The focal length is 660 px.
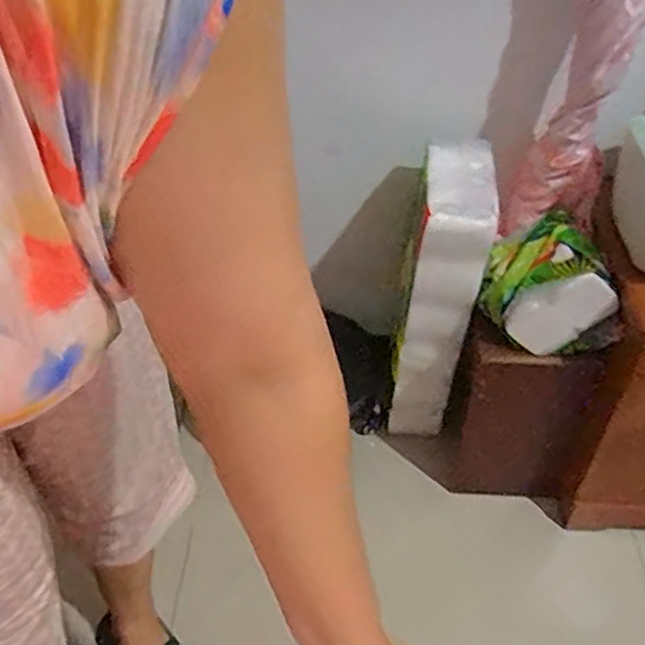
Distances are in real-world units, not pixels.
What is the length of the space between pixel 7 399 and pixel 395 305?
905mm

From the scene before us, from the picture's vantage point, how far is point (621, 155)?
3.186ft

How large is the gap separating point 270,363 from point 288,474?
0.242ft

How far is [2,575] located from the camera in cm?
62.6

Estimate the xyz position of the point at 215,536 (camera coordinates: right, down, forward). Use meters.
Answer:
(-0.219, 0.438, 1.359)

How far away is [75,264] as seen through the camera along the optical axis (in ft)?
0.989

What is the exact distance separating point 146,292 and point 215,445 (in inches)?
4.98

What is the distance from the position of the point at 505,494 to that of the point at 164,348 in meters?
0.993

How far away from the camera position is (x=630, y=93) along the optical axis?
3.645ft

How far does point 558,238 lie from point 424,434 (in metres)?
0.468

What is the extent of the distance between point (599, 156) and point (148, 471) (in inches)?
31.98

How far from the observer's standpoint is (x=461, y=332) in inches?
43.15

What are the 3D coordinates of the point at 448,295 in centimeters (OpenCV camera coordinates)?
(20.2, -4.4, 106.9)

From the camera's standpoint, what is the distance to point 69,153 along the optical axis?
0.818 ft

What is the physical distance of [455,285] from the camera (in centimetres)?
105.2

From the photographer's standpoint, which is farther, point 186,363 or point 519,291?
point 519,291

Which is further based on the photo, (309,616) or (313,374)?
(309,616)

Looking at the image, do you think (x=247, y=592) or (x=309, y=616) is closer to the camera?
(x=309, y=616)

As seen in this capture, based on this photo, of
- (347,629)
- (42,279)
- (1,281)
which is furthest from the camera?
(347,629)

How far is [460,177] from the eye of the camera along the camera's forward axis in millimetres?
1026

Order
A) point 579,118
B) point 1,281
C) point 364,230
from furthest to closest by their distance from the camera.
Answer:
1. point 364,230
2. point 579,118
3. point 1,281

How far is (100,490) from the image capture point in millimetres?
758

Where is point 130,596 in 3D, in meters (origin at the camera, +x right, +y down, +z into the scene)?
(-0.269, 0.385, 0.931)
